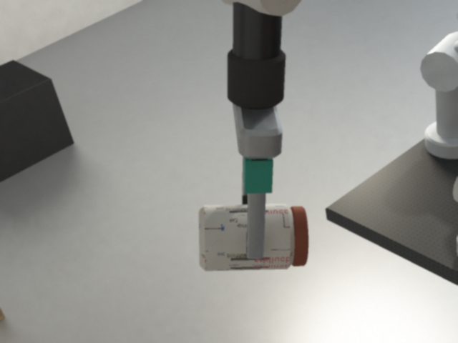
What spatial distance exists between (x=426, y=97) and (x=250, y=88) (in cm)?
248.7

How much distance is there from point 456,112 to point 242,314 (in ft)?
3.417

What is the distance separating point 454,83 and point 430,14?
2.592m

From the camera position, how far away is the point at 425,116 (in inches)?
113.03

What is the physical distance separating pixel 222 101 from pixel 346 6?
1154 mm

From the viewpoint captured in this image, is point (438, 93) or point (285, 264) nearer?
point (285, 264)

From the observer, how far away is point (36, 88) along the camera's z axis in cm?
303.8

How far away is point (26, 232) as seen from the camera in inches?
106.92

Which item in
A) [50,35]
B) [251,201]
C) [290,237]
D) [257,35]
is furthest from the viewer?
[50,35]

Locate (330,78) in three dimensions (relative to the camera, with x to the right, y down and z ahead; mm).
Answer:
(470, -430, 3305)

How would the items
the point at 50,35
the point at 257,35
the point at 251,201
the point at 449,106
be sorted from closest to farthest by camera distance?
the point at 257,35 → the point at 251,201 → the point at 449,106 → the point at 50,35

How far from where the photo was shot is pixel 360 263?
222.3 centimetres

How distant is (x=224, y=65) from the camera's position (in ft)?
11.988

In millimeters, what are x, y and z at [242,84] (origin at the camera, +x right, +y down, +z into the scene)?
(13, -80, 659)

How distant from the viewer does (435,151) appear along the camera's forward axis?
1.374 metres

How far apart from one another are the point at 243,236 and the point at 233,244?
0.042ft

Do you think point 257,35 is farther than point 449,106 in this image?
No

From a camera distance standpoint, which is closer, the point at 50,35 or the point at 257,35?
the point at 257,35

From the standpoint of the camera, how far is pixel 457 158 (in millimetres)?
1358

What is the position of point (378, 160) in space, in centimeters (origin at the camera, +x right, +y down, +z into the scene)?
(56.3, -4.2, 267.5)

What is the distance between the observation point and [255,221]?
2.311 ft

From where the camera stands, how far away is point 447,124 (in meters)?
1.348

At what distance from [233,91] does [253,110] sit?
2.6 cm
